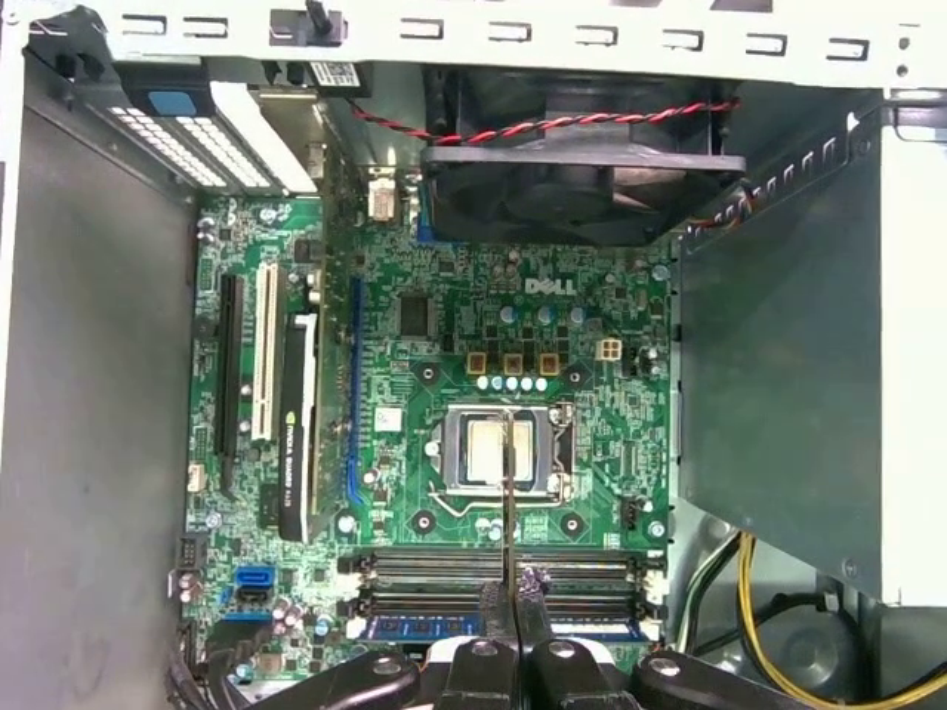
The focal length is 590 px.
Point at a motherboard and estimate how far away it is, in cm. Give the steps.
Position in the image: (366, 351)
Endpoints: (190, 434), (667, 439)
Size in the image = sqrt((667 - 190)^2 + (439 - 434)^2) = 477 px
Real size ≈ 24.4 cm
Distance from the camera = focal length * real size / size in the image = 590 * 24.4 / 477 = 30.2 cm
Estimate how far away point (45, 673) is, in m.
0.200
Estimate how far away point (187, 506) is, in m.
0.293
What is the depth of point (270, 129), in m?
0.221
